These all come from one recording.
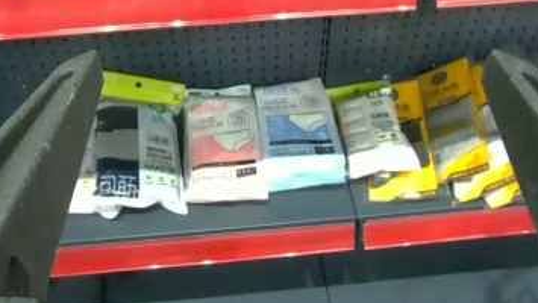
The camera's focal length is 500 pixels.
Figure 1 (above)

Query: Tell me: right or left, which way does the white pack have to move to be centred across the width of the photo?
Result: left
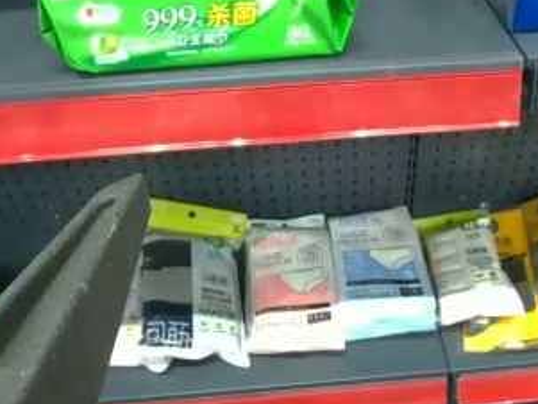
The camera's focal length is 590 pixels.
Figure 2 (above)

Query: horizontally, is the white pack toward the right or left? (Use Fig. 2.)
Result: right
